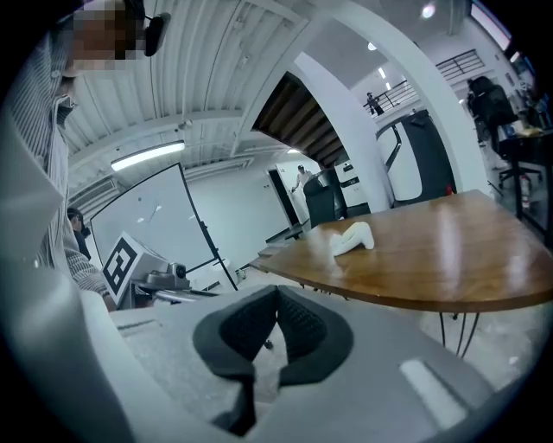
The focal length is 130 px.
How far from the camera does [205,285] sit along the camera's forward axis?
96.11 inches

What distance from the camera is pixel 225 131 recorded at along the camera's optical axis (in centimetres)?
226.2

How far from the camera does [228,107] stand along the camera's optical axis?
5.662ft

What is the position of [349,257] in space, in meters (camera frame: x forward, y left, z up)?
(0.386, -0.236, -0.121)

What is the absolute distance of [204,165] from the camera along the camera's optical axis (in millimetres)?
2771

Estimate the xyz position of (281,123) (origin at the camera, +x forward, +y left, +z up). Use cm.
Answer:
(224.4, -8.2, 192.8)

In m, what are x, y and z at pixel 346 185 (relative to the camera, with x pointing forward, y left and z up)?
(1.932, -1.131, 0.563)

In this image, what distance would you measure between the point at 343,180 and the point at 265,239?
2.439 meters

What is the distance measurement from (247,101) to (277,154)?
2.561 meters

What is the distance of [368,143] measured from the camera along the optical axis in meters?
1.450

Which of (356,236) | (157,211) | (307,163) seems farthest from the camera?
(307,163)

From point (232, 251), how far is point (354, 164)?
302.5 cm

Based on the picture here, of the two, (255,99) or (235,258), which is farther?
(235,258)

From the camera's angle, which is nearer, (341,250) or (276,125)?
(341,250)

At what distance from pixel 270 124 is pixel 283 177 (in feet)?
5.475

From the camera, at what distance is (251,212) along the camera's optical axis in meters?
3.499

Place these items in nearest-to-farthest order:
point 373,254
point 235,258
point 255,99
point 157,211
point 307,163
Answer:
point 373,254 < point 157,211 < point 255,99 < point 235,258 < point 307,163

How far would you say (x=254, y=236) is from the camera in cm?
342.6

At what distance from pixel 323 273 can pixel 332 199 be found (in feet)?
3.055

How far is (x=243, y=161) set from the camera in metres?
3.269

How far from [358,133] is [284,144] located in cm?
256.6

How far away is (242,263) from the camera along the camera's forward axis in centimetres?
315.4

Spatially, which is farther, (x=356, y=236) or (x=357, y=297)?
(x=356, y=236)
